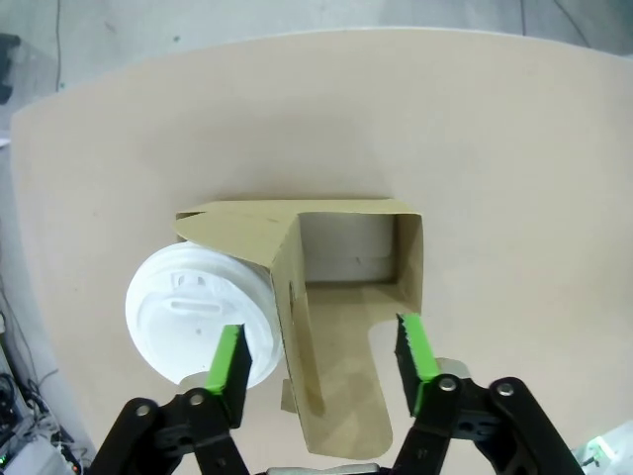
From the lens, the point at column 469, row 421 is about 0.090 meters away.
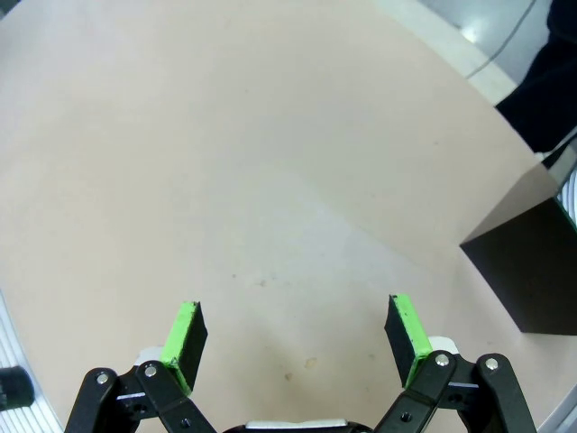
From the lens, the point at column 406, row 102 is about 0.304 meters away.
